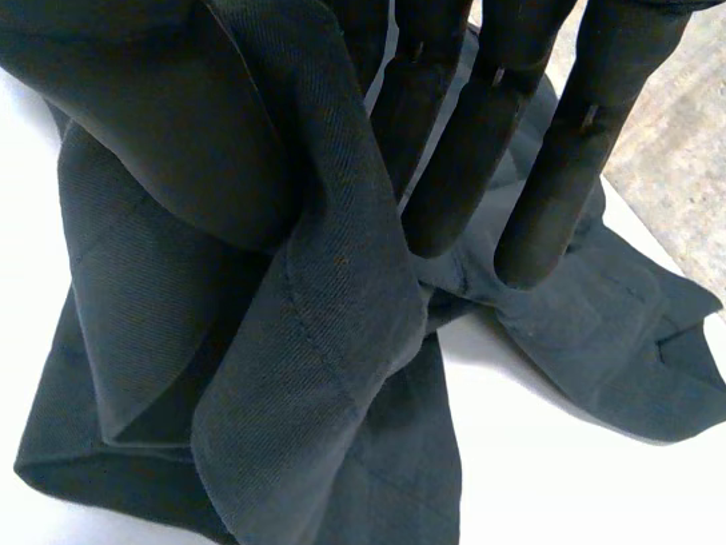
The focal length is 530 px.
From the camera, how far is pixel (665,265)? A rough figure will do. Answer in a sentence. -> Pixel (665,265) sits about 0.59 m away.
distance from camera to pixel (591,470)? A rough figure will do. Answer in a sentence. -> Pixel (591,470) sits about 0.28 m away.
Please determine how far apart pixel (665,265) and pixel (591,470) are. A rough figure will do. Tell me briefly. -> Looks like 0.40 m.
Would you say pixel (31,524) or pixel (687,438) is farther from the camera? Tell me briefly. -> Pixel (687,438).
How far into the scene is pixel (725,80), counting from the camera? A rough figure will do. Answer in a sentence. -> It's roughly 0.56 m from the lens.
